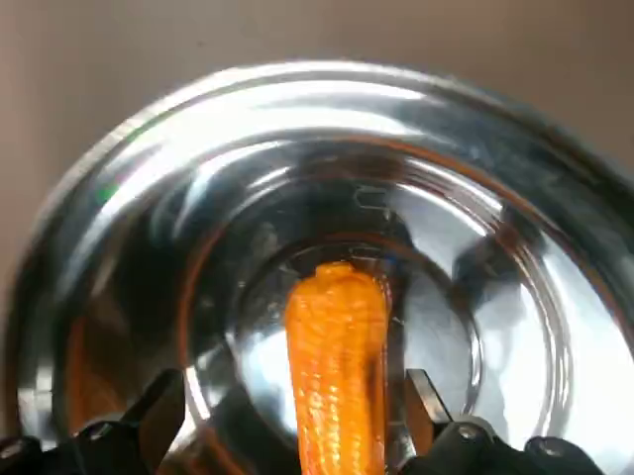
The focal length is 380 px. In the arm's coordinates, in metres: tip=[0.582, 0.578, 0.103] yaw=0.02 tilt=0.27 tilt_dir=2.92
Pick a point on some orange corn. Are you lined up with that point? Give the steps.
Orange corn: pixel (335, 309)
Spot straight below the gripper: (312, 354)
Offset right in the image ≈ 0.010 m
Offset up in the image ≈ 0.022 m
Image right, in the arm's axes = (cos(yaw), sin(yaw)) = (cos(0.02), sin(0.02)) = (1.000, 0.020)
Image up, in the arm's axes = (-sin(yaw), cos(yaw)) = (-0.020, 1.000)
Move = offset right · image right + offset up · image up = 0.010 · (1.000, 0.020) + 0.022 · (-0.020, 1.000) = (0.010, 0.022) m
Target = tip + move = (0.582, 0.578) + (0.010, 0.022) = (0.592, 0.600) m
Distance to move = √(0.010² + 0.022²) = 0.024 m
Lined up (within 0.02 m)? 0.024 ≥ 0.02, so no
